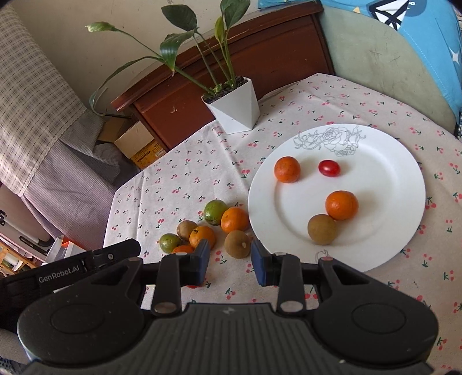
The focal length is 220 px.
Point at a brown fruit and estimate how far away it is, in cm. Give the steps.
Pixel: (237, 244)
Edges: (237, 230), (237, 258)
Size in pixels = 258 - 230 = 28 px
Real size ≈ 3.0 cm
Distance from the camera = focal length × real size / size in pixels = 220 × 3.0 / 28 = 23.6 cm
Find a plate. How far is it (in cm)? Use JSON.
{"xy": [398, 161], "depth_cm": 18.4}
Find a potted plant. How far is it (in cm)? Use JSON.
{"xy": [235, 107], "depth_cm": 35.1}
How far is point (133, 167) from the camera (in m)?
0.64
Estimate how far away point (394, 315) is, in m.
0.04
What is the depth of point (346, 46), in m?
0.32
